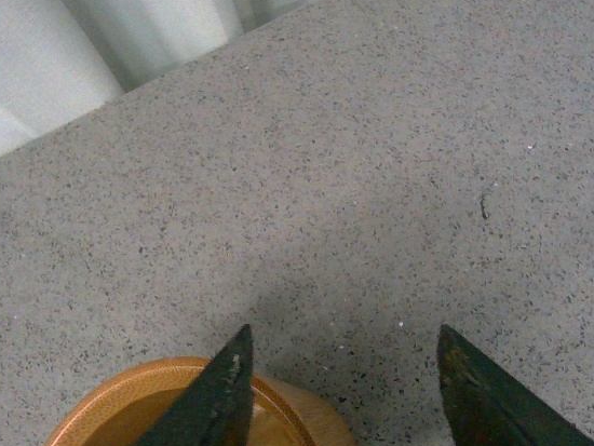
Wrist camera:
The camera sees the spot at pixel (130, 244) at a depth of 28 cm.
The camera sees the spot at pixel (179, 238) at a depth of 28 cm.
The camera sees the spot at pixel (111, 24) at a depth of 33 cm.
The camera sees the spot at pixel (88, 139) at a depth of 32 cm.
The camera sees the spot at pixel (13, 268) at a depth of 29 cm.
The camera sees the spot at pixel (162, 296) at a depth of 26 cm.
